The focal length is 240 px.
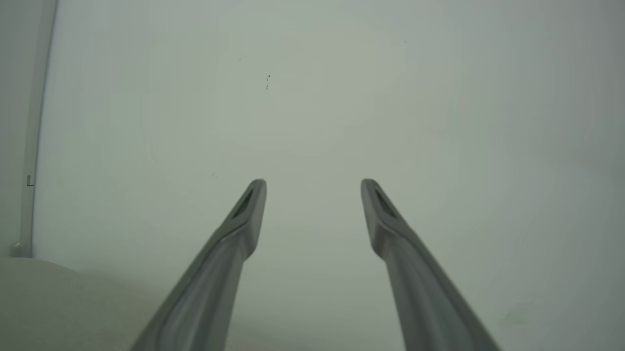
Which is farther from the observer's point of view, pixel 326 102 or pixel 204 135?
pixel 204 135

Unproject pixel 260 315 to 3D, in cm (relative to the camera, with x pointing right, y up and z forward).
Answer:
(-12.9, -36.7, 60.0)

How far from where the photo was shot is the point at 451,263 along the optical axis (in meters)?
0.516

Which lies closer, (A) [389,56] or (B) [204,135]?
(A) [389,56]

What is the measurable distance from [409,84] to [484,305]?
0.510 m

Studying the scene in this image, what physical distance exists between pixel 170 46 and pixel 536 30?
2.745 feet

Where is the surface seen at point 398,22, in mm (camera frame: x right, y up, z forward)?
(176, 303, 471)

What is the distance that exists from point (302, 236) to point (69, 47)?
0.920 m

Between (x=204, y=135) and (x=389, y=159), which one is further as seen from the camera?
(x=204, y=135)

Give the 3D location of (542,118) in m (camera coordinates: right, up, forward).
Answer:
(0.439, 0.102, 0.431)

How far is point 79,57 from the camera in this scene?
686mm

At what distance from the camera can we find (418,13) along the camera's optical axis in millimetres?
462

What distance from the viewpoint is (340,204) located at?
0.561 m

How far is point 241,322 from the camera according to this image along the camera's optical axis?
0.582 m

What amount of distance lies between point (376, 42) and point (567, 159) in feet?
1.425

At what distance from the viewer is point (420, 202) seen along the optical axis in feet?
1.682

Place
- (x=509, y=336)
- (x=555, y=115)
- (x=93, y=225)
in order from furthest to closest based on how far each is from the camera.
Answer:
(x=93, y=225) > (x=509, y=336) > (x=555, y=115)

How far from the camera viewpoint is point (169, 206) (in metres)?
0.643

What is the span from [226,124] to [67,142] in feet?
1.804

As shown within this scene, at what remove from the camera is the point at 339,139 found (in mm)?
548

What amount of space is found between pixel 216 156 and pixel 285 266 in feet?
1.089

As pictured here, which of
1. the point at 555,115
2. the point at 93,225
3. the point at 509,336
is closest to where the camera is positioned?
the point at 555,115

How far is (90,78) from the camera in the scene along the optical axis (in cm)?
68.1
